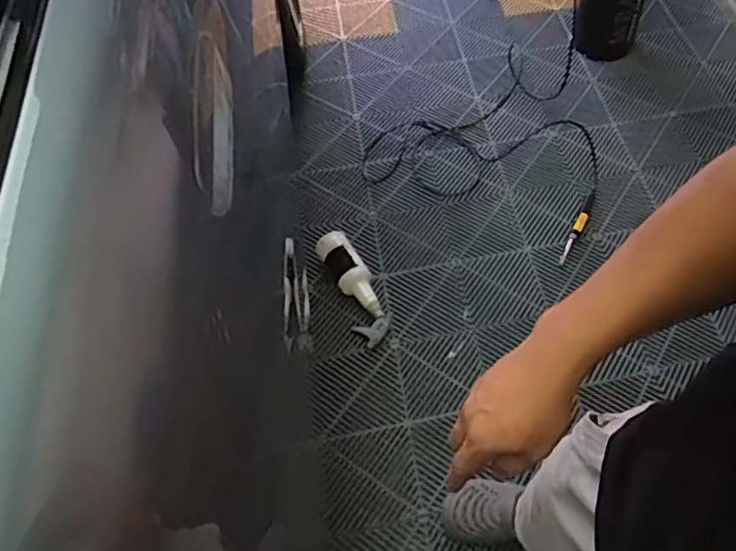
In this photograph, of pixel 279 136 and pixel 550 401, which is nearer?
pixel 550 401

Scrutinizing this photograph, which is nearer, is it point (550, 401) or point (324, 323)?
point (550, 401)

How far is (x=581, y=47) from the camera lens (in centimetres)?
175.9

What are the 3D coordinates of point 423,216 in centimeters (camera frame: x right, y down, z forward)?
(15.0, -15.8, 163.4)

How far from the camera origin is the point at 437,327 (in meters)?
1.484

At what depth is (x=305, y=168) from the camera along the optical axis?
1.667 meters

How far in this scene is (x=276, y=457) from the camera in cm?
134.7

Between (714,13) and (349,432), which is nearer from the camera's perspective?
(349,432)

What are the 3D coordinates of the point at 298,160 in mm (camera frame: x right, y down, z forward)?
(-182, -311, 1670)

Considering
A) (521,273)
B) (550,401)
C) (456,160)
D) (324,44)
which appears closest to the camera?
(550,401)

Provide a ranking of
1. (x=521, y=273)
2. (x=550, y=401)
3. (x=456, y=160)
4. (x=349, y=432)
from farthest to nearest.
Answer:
(x=456, y=160), (x=521, y=273), (x=349, y=432), (x=550, y=401)

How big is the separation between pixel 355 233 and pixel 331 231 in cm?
6.1

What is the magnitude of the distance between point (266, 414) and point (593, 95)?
4.090 feet

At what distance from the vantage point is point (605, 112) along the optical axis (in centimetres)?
170.5

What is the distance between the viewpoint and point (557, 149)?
1621mm

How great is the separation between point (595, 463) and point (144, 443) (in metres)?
1.000

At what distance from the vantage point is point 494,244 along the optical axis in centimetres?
156.9

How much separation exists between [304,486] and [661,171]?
120.2 cm

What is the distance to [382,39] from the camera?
2014 millimetres

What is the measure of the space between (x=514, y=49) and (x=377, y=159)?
58.4 cm

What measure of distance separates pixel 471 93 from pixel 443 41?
0.256 m

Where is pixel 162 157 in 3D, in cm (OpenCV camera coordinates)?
(-45.7, -27.0, 145.1)

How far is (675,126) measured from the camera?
5.489 feet
